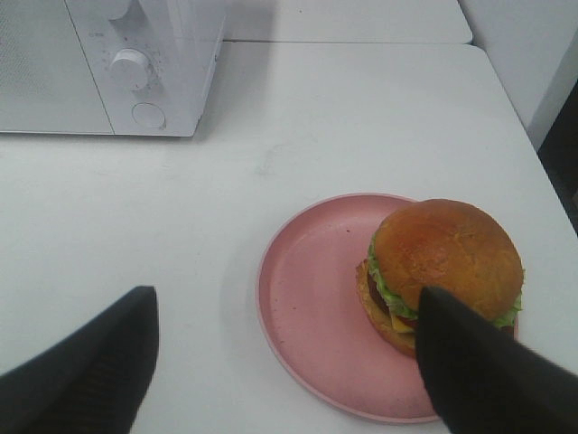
Check: the spot at (489, 63) nearer than 110cm to camera?
[A] No
[B] Yes
[B]
Check: the spot at (122, 79) nearer than 18cm to camera?
[A] No
[B] Yes
[A]
Check: the spot at (125, 358) nearer than 12cm to camera?
[A] No
[B] Yes
[B]
Check: the spot at (488, 32) nearer than 100cm to camera?
[A] No
[B] Yes
[B]
Check: the spot at (519, 99) nearer than 77cm to camera?
[A] Yes
[B] No
[A]
